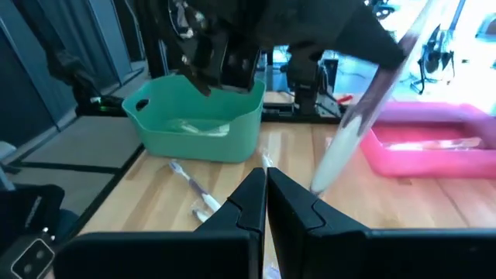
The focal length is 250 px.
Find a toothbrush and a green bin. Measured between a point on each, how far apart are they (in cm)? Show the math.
Toothbrush: at (200, 190), depth ~ 44.9 cm
Green bin: at (229, 109), depth ~ 61.7 cm
Difference across the image ~ 16.7 cm
Depth difference = 61.7 - 44.9 = 16.8 cm
Straight-line distance = sqrt(difference across the image**2 + depth difference**2) = sqrt(16.7**2 + 16.8**2) = 23.7 cm
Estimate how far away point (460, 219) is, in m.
0.378
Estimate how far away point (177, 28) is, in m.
0.176
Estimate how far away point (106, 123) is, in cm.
242.8
